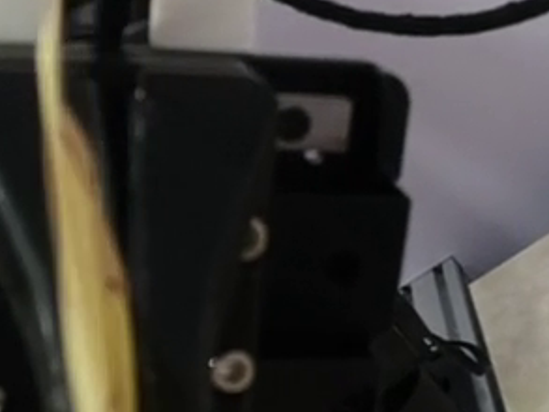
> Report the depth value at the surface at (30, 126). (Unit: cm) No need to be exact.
Approximately 12 cm.
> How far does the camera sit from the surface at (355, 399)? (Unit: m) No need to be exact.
Approximately 0.16 m.
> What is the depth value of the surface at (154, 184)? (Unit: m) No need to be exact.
Approximately 0.11 m.
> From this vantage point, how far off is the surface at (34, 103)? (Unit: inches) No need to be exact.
Approximately 5 in.
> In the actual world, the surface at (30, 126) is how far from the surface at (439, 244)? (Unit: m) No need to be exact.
Approximately 0.66 m.
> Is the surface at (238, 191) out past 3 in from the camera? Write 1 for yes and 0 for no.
1
